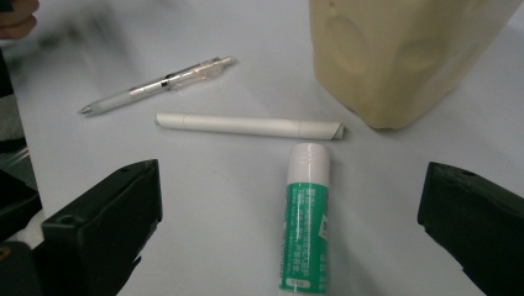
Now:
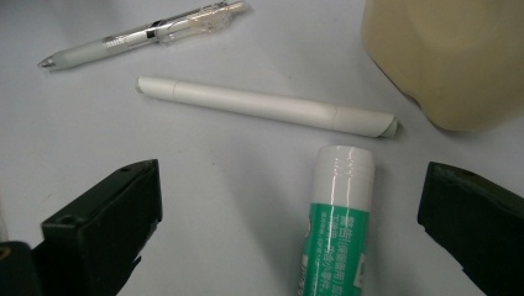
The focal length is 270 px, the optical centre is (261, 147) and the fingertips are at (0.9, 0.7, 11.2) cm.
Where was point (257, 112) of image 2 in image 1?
[245, 131]
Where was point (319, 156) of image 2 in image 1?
[290, 154]
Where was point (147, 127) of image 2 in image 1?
[163, 150]
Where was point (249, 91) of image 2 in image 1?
[238, 116]
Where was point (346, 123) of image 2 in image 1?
[308, 131]
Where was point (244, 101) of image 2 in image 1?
[235, 123]
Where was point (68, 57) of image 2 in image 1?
[102, 104]
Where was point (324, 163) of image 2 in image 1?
[292, 156]
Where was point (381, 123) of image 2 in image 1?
[332, 128]
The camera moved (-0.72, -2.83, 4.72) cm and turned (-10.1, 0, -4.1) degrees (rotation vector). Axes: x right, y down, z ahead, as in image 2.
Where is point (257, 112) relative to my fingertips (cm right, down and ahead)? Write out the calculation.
Same point in image 1: (245, 131)
Lens distortion: small
Corrected for the turn = (245, 131) rotated by (10.1, 0, 4.1) degrees = (248, 81)
Parallax in y = 81 - 112 = -31 px
Pixels from centre = 81 - 147 = -66 px
Depth = (focal length × move down - pixels from centre × move ahead) / parallax = (270 × (-2.83) - (-66) × 4.72) / (-31) = (-764.1 - (-311.52)) / (-31) = -452.58 / (-31) = 14.6 cm
Right of the camera = (x - centre x) × depth / focal length = (257 - 261) × 14.6 / 270 = -0.2 cm
Down from the camera = (y - centre y) × depth / focal length = (112 - 147) × 14.6 / 270 = -1.9 cm
Offset = (right, down, depth) - fingertips = (-0.2, -1.9, 14.6) - (0.9, 0.7, 11.2) = (-1.1, -2.6, 3.4) cm
Would the fingertips close on that exact spot? no
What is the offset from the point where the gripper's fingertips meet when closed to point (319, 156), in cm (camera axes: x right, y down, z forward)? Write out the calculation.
Same point in image 1: (290, 154)
Lens distortion: small
Corrected for the turn = (290, 154) rotated by (10.1, 0, 4.1) degrees = (291, 108)
Parallax in y = 108 - 156 = -48 px
Pixels from centre = 108 - 147 = -39 px
Depth = (focal length × move down - pixels from centre × move ahead) / parallax = (270 × (-2.83) - (-39) × 4.72) / (-48) = (-764.1 - (-184.08)) / (-48) = -580.02 / (-48) = 12.1 cm
Right of the camera = (x - centre x) × depth / focal length = (319 - 261) × 12.1 / 270 = 2.6 cm
Down from the camera = (y - centre y) × depth / focal length = (156 - 147) × 12.1 / 270 = 0.4 cm
Offset = (right, down, depth) - fingertips = (2.6, 0.4, 12.1) - (0.9, 0.7, 11.2) = (1.7, -0.3, 0.9) cm
Would the fingertips close on that exact spot? maybe
